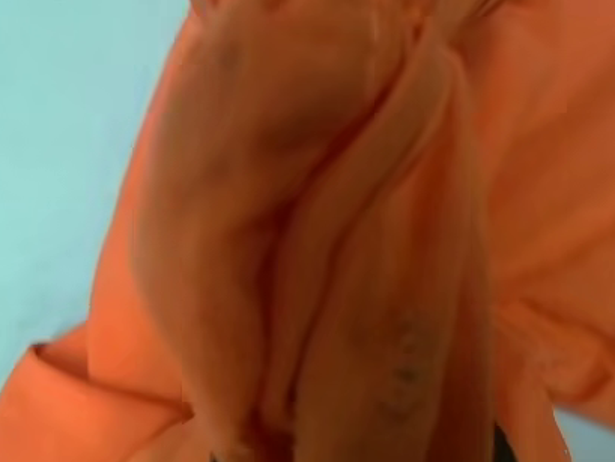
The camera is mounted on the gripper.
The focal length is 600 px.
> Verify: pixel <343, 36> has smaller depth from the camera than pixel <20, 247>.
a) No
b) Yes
b) Yes
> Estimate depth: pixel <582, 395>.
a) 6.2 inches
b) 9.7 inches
a) 6.2 inches
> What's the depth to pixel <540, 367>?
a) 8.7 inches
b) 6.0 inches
b) 6.0 inches
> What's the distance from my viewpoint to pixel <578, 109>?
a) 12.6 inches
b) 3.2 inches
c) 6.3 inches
c) 6.3 inches
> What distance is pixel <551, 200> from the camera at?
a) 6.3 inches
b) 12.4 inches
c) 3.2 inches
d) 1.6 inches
a) 6.3 inches
